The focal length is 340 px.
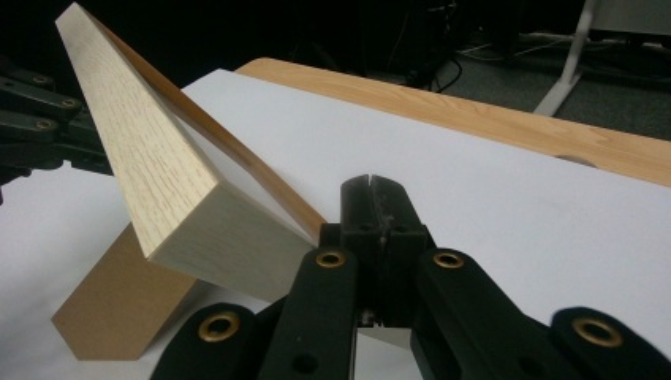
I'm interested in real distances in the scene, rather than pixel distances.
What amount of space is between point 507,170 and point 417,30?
1.31m

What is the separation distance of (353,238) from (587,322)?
0.05 meters

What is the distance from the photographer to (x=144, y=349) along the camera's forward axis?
0.24 metres

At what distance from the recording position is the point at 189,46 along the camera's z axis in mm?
1042

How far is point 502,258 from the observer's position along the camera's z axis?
25.2cm

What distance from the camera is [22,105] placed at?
0.15 m

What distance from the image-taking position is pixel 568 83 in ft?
4.69

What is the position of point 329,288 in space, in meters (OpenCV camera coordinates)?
(-0.001, 0.018, 0.065)

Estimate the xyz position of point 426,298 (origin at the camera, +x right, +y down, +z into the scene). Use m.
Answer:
(0.019, 0.022, 0.069)

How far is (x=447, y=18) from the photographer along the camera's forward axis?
1744mm

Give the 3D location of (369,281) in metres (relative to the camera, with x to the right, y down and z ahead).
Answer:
(0.009, 0.022, 0.083)

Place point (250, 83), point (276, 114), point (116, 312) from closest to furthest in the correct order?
1. point (116, 312)
2. point (276, 114)
3. point (250, 83)

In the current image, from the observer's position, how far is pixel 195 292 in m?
0.27

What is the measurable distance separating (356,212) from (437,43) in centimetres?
184.5

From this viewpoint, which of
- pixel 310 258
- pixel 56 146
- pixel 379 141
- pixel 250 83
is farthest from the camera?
pixel 250 83

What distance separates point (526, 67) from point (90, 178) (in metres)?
1.81

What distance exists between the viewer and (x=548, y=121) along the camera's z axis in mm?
388

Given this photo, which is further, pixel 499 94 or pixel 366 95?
pixel 499 94

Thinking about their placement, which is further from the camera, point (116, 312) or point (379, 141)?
point (379, 141)

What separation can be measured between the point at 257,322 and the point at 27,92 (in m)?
0.17

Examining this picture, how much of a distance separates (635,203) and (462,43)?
1.80 meters

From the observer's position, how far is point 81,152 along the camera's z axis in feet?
0.49
